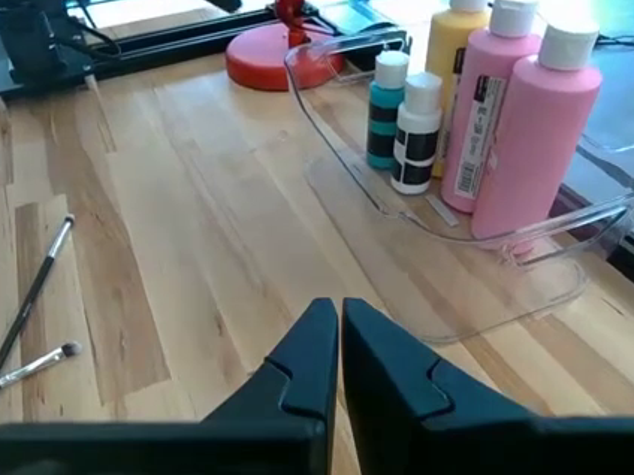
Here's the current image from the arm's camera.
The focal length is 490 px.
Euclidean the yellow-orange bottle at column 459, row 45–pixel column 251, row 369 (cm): 27.6
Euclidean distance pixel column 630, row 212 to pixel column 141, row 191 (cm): 37.9
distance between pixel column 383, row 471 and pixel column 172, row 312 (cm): 29.1
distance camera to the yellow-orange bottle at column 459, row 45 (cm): 35.8
